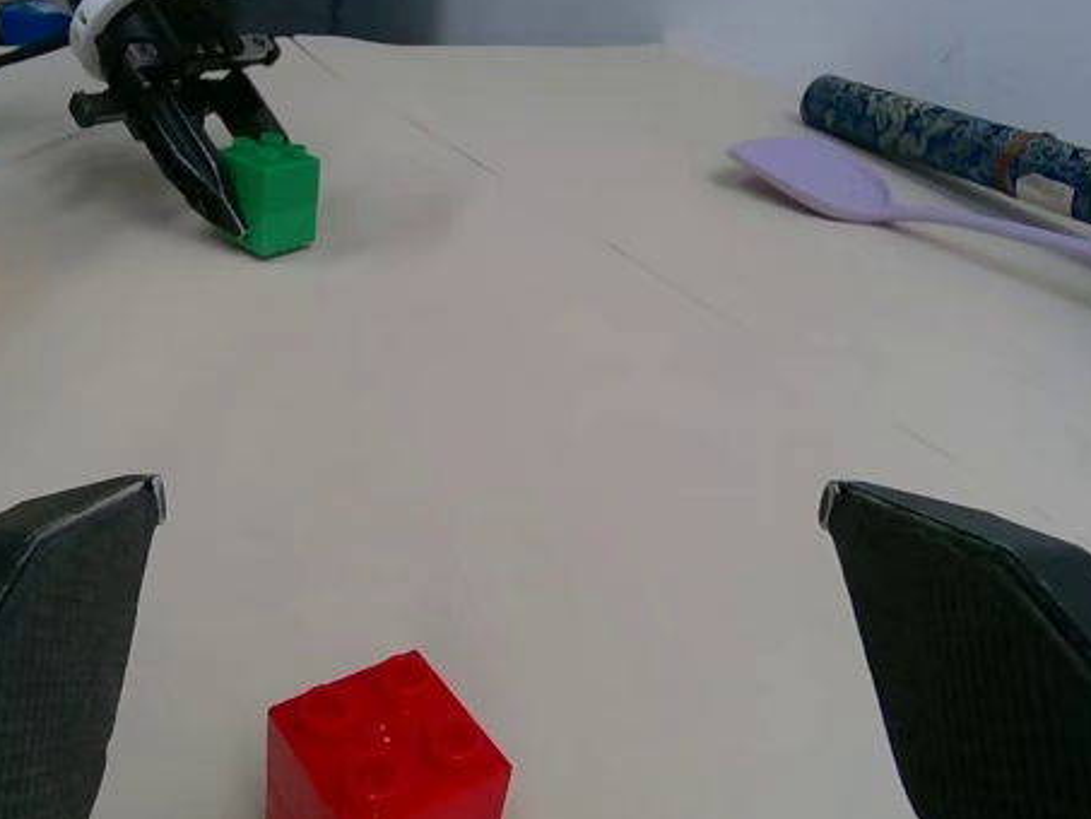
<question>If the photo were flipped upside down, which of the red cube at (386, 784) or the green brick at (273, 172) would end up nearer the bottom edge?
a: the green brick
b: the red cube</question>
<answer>a: the green brick</answer>
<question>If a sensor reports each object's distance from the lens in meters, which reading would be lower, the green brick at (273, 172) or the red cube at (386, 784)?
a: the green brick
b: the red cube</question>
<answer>b: the red cube</answer>
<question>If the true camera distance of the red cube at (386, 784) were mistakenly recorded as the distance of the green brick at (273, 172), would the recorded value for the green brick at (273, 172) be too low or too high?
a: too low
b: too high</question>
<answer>a: too low</answer>
